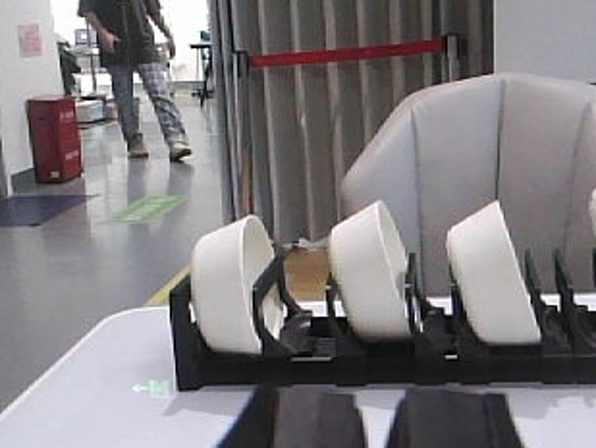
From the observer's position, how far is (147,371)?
0.796 m

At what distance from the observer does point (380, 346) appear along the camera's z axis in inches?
28.98

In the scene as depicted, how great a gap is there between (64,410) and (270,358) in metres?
0.158

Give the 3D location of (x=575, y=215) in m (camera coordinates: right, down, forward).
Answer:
(0.445, -0.014, 1.487)

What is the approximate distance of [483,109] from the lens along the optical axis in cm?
160.3

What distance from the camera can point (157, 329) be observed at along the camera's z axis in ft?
2.964

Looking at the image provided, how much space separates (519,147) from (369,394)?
0.959m

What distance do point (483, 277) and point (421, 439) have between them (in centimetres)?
60.5

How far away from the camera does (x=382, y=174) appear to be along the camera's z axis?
1562 millimetres

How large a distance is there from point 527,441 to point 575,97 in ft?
3.371

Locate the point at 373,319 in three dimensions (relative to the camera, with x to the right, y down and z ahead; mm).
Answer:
(58, 74, 726)

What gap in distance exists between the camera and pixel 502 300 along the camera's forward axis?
2.266 feet

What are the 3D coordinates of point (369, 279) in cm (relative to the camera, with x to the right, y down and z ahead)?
(5.5, 4.2, 71.9)

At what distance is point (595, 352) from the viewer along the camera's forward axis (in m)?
0.690

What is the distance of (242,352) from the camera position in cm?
74.1

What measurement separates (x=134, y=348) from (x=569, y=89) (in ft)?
3.186

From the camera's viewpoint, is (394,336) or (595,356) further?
(394,336)

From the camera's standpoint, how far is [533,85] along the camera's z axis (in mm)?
1582

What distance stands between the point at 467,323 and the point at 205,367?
0.207 metres
